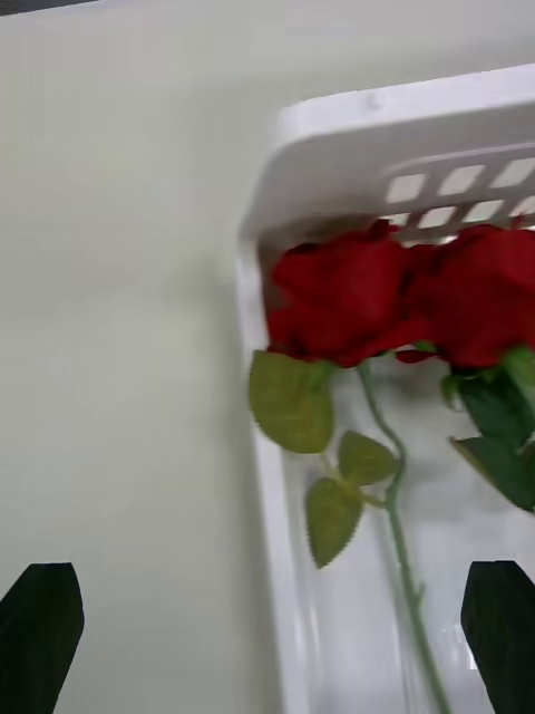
distance from camera to point x=337, y=51 in inches?
Answer: 10.9in
I'd like the distance from the camera to point x=297, y=153. (Unit: inches)
Answer: 6.6in
Depth of point x=282, y=93 from the viewer in inches?
Answer: 11.0in
Could you figure out which of point x=190, y=490 and point x=46, y=681 is farther away?
Answer: Point x=190, y=490
How far off is point x=205, y=415 from whoever took this picture in inches?
Answer: 11.0in
Please tell me the depth of point x=223, y=618 as seen from the camera. (Unit: inches)
Answer: 10.8in
